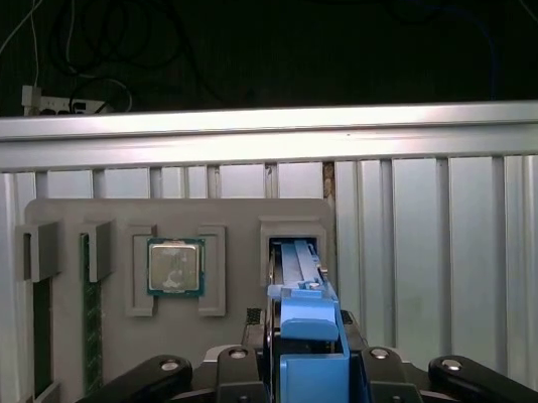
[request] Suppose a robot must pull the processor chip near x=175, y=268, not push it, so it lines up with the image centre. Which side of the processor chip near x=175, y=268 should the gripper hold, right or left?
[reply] right
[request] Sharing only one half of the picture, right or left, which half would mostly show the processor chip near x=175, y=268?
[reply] left
